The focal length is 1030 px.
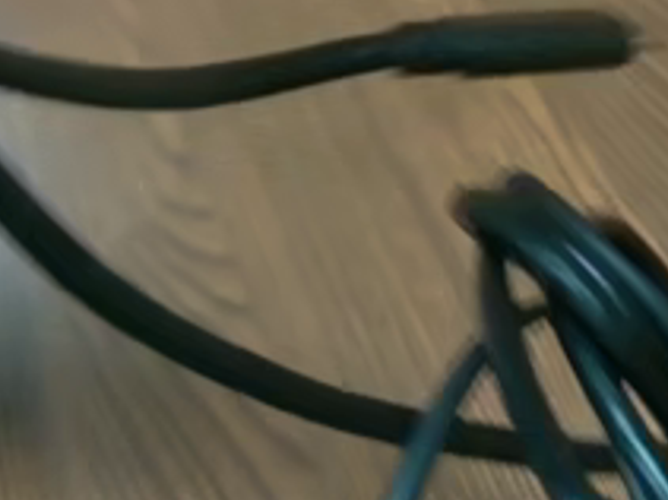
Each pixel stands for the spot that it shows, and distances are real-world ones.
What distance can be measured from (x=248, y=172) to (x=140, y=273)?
7.0cm

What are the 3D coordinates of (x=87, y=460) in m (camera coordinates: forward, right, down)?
(0.443, -0.104, 0.090)

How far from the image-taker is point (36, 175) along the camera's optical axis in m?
0.54

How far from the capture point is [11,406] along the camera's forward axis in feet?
1.54

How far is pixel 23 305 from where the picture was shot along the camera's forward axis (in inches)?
19.69

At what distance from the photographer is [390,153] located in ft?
1.58

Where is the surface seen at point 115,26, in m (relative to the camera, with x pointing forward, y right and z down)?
(0.587, -0.117, -0.120)

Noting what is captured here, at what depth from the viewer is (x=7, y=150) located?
0.56 m

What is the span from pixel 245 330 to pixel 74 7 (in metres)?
0.25

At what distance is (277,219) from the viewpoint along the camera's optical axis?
48.1cm

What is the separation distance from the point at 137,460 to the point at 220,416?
3.9 centimetres

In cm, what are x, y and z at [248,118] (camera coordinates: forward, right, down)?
(52.1, -4.0, -6.3)

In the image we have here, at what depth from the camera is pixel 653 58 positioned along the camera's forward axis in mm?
468

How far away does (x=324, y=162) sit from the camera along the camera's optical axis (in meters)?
0.49

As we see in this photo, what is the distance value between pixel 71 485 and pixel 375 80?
0.23 meters

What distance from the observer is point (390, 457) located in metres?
0.40

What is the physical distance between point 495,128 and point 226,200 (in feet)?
0.43

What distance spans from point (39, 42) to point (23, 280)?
0.517ft
